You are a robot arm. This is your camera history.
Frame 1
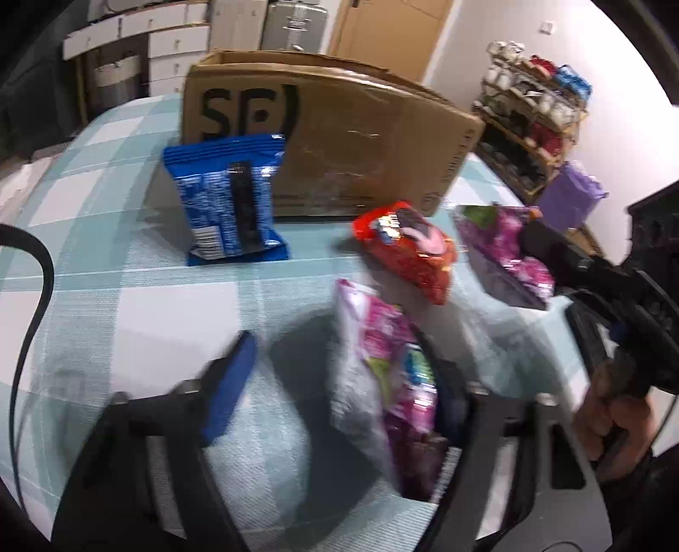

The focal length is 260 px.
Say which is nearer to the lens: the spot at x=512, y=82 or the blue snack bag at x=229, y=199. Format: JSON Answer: {"result": "blue snack bag at x=229, y=199"}
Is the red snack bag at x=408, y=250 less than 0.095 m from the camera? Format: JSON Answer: {"result": false}
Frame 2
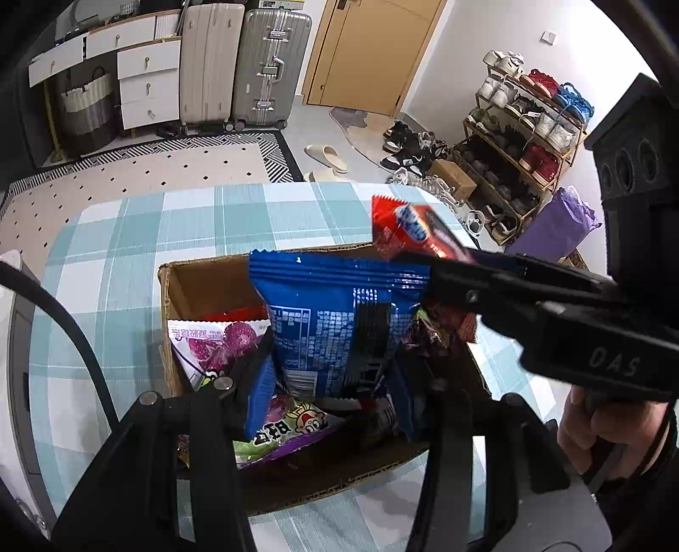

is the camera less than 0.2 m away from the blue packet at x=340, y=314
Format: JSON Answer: {"result": true}
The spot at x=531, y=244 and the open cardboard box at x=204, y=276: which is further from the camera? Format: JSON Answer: {"result": "spot at x=531, y=244"}
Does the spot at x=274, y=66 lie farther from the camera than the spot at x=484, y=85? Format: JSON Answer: {"result": false}
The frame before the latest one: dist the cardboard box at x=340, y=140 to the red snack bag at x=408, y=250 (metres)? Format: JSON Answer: {"result_m": 0.093}
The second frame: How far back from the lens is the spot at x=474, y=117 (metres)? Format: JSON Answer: {"result_m": 1.593}
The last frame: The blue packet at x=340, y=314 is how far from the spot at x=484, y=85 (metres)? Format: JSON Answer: {"result_m": 2.218}
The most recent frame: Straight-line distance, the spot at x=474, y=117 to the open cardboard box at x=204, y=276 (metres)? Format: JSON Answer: {"result_m": 2.201}
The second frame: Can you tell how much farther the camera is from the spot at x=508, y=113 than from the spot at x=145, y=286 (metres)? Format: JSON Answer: {"result_m": 1.027}
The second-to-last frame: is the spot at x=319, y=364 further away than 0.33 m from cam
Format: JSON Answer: {"result": false}
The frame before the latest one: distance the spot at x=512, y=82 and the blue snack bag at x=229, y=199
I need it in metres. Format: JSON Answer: {"result_m": 2.261}
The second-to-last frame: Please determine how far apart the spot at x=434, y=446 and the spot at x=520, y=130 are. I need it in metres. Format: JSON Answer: {"result_m": 2.162}
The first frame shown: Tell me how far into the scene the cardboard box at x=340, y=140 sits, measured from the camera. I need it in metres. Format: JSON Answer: {"result_m": 0.169}
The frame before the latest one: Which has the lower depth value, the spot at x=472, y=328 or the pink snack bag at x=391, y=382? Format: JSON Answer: {"result": "pink snack bag at x=391, y=382"}
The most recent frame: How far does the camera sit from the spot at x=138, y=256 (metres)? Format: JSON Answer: {"result_m": 0.287}
